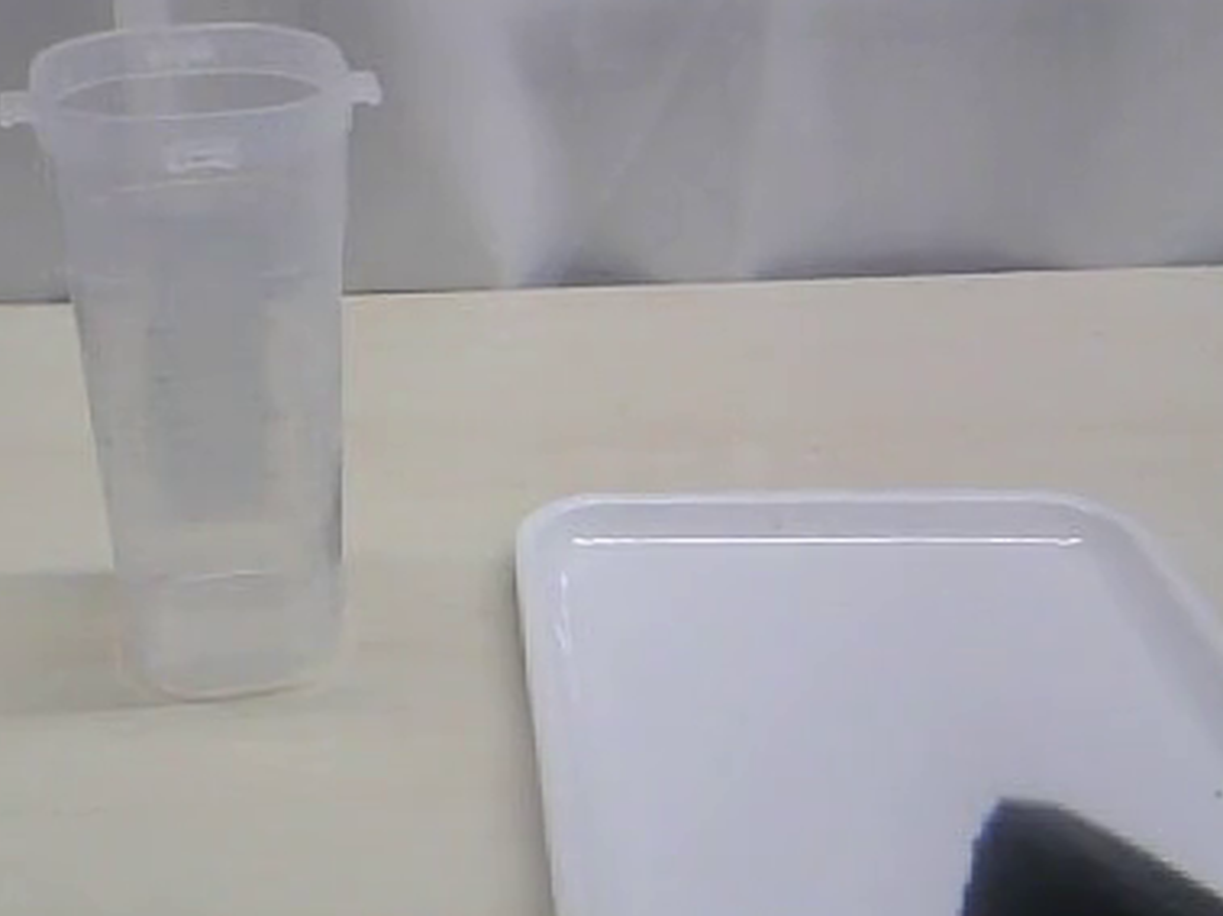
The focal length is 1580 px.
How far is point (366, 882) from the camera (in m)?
0.383
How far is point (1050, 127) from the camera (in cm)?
65.7
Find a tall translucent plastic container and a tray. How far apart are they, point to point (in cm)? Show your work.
Tall translucent plastic container: pixel (198, 140), depth: about 35.3 cm
Tray: pixel (792, 688), depth: about 44.1 cm
Difference across the image: about 20.2 cm
Depth difference = 44.1 - 35.3 = 8.8 cm
Straight-line distance = sqrt(difference across the image^2 + depth difference^2) = sqrt(20.2^2 + 8.8^2) = 22.0 cm
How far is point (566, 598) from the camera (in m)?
0.481
